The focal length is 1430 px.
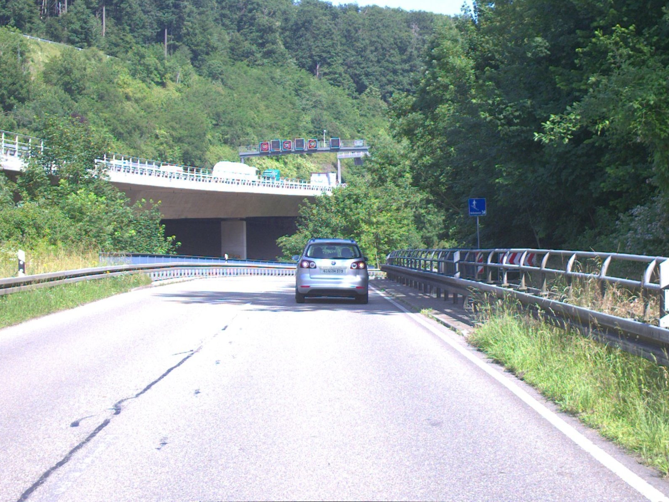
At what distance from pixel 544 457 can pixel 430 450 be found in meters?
0.84

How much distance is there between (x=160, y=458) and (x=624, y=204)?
2509cm

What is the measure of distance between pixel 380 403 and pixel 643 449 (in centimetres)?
363

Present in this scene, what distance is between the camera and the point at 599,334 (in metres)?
14.6

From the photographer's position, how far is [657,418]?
10902 millimetres

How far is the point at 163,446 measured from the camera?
10.4 m

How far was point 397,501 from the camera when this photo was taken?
8431mm

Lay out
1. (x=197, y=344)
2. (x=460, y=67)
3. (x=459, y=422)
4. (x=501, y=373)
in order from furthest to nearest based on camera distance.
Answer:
(x=460, y=67)
(x=197, y=344)
(x=501, y=373)
(x=459, y=422)

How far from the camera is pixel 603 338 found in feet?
42.2

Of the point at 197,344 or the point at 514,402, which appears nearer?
the point at 514,402

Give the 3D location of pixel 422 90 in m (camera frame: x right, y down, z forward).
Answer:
(4.80, -8.73, 78.34)

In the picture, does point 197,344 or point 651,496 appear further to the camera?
point 197,344

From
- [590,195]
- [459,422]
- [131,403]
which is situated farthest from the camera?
[590,195]

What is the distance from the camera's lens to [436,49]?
250 ft

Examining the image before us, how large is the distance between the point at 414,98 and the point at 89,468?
226 feet

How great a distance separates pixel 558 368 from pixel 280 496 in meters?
7.01

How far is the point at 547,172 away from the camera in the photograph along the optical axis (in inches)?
1425

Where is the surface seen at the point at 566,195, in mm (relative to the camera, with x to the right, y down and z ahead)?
(5728, -1358, 35368)

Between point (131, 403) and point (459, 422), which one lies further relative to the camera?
point (131, 403)

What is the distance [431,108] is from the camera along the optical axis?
78.1 meters

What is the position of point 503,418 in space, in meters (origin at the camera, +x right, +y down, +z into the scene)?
(1.44, 1.42, 12.26)

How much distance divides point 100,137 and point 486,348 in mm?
40032

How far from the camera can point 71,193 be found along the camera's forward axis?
56.8 m
